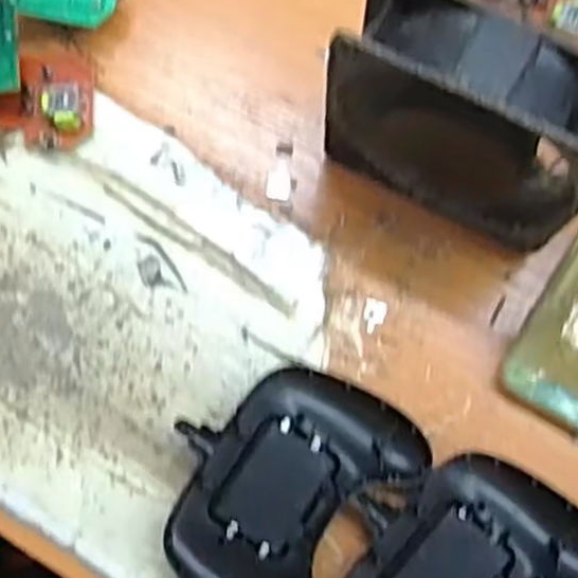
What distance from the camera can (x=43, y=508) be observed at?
381 mm

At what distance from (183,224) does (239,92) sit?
0.080 meters

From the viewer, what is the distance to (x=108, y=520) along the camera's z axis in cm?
37.9

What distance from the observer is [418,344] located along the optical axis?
1.324 feet

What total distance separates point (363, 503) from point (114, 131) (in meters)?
0.230

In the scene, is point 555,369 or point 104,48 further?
point 104,48

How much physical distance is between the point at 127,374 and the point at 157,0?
0.680 ft

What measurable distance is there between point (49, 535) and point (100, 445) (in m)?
0.049

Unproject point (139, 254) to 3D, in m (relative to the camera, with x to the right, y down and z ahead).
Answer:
(-0.078, -0.017, 0.410)

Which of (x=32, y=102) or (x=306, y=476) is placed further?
(x=32, y=102)

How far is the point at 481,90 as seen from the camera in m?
0.298

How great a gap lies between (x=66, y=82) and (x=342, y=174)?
0.154m

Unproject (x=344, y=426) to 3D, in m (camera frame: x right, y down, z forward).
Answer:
(0.027, 0.067, 0.384)

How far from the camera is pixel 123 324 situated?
0.402 m

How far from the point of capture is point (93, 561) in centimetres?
37.6

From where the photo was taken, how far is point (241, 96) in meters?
0.432

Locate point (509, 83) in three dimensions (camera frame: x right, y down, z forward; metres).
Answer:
(0.081, -0.076, 0.299)

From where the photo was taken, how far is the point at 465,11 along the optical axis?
0.313 metres

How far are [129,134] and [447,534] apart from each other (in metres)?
0.258

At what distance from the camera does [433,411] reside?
1.290ft
